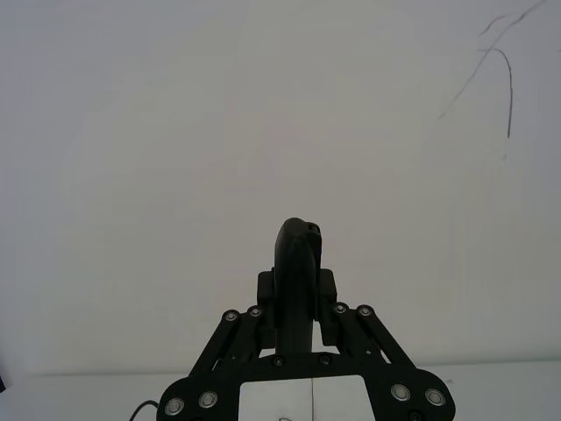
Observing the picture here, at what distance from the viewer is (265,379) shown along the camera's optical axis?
10.7 centimetres

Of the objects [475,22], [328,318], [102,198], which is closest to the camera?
[328,318]

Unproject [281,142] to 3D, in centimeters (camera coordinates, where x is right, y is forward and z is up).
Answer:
(-0.1, 48.6, 9.6)

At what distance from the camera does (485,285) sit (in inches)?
20.21

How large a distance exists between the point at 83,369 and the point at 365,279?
573 millimetres

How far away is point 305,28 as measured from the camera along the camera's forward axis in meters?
0.438

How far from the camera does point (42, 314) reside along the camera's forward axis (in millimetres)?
638

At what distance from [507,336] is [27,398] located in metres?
0.840

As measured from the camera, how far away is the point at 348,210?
50.5 centimetres

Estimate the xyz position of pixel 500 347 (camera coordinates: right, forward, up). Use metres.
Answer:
(0.346, 0.542, -0.218)

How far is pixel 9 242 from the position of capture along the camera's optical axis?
0.596 m

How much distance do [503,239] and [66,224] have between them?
684 mm

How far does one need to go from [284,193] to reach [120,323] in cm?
39.3

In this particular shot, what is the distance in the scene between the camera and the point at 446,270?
0.514m

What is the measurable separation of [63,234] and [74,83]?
0.817 feet

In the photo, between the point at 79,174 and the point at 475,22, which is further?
the point at 79,174

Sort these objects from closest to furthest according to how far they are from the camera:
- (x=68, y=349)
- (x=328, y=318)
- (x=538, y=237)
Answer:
(x=328, y=318) < (x=538, y=237) < (x=68, y=349)

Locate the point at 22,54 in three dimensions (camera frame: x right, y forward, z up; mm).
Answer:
(-375, 493, 225)

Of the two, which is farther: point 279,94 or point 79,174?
point 79,174

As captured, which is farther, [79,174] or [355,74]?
[79,174]

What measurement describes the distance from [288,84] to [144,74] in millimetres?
204

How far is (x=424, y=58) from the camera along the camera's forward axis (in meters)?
0.435

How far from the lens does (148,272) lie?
581 mm
